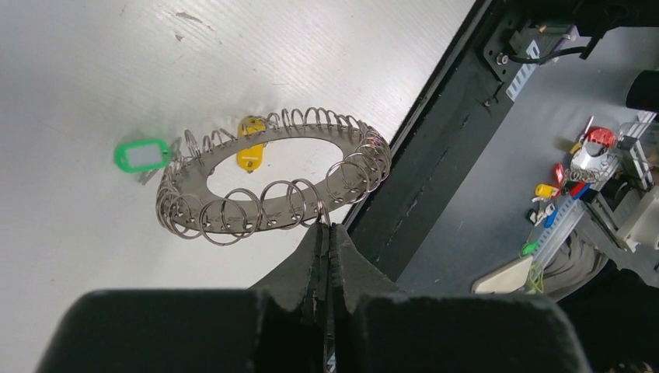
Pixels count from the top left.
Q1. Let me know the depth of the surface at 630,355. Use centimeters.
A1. About 78 centimetres

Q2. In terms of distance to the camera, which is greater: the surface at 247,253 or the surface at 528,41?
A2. The surface at 528,41

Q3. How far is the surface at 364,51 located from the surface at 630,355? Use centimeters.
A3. About 97 centimetres

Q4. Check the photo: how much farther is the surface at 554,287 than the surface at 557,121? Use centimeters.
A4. About 36 centimetres

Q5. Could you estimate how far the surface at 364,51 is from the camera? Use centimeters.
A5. About 32 centimetres

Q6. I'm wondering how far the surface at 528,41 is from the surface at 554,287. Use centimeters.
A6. About 74 centimetres

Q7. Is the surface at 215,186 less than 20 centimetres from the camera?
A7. Nope

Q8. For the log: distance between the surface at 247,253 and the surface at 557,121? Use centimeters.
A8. About 52 centimetres

